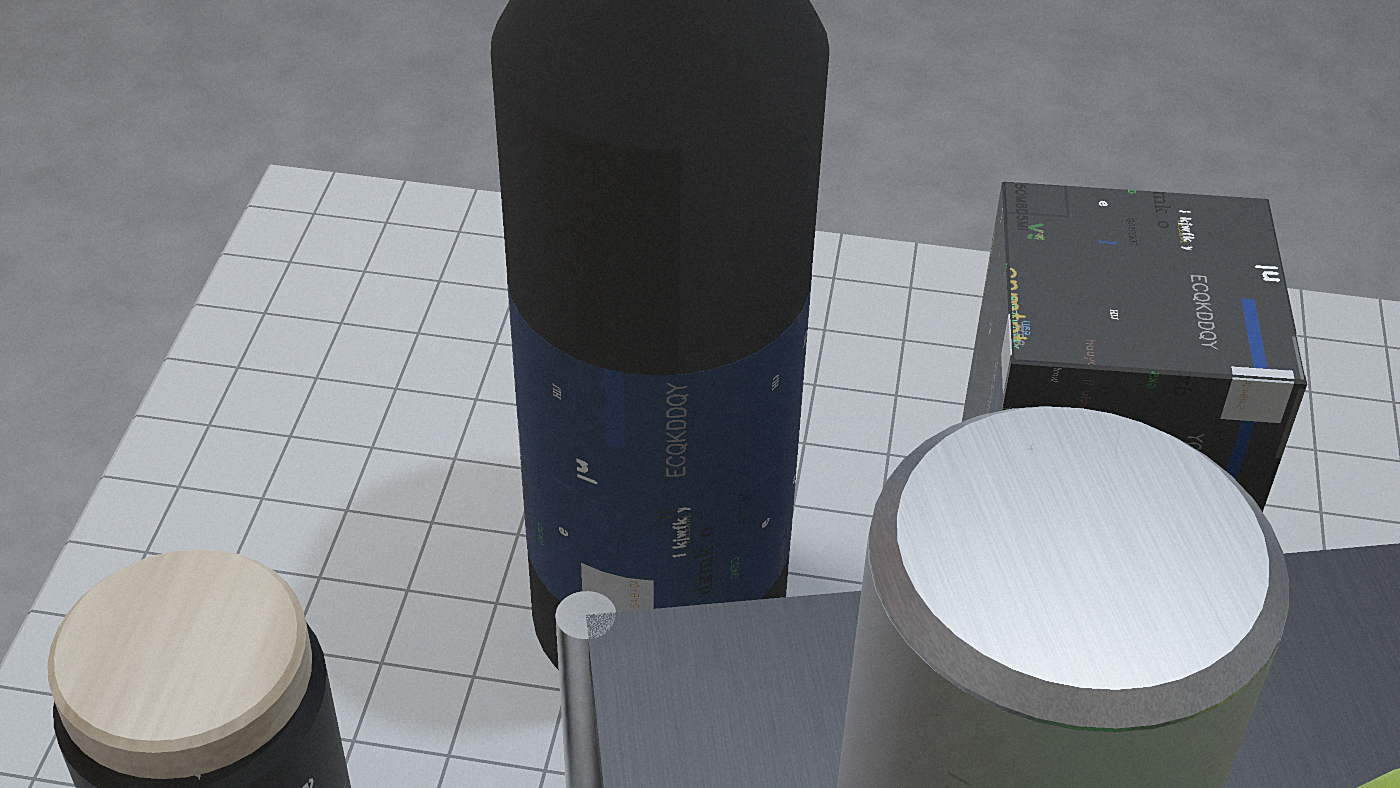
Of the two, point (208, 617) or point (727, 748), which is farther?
point (208, 617)

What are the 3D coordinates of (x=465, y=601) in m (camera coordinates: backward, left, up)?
(-0.648, 0.082, -0.072)

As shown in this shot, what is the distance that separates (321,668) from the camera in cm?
47.6

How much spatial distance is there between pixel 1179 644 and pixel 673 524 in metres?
0.28

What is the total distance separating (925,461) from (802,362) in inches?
9.70

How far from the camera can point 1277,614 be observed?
286 mm

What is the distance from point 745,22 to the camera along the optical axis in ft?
1.48

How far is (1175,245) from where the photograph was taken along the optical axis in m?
0.47

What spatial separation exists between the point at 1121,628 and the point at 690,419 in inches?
9.92

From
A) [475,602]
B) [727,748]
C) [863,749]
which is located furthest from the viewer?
[475,602]

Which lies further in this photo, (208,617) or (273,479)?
(273,479)

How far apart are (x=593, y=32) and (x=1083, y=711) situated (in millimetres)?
236

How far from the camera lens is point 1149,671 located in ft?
0.90

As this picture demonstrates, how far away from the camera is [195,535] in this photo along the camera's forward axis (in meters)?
0.67

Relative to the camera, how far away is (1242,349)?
0.45 meters

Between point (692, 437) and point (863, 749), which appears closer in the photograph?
point (863, 749)

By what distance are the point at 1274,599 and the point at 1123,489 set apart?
0.03m

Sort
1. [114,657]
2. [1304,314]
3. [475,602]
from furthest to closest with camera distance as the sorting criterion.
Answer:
[1304,314] > [475,602] > [114,657]

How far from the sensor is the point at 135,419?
70.7 cm

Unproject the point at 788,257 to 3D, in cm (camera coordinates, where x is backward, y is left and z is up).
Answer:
(-50.1, -2.4, 3.7)

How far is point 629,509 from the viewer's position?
1.798ft

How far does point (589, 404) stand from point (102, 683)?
0.15 m

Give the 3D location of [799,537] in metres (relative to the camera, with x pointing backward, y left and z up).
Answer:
(-0.671, -0.036, -0.052)
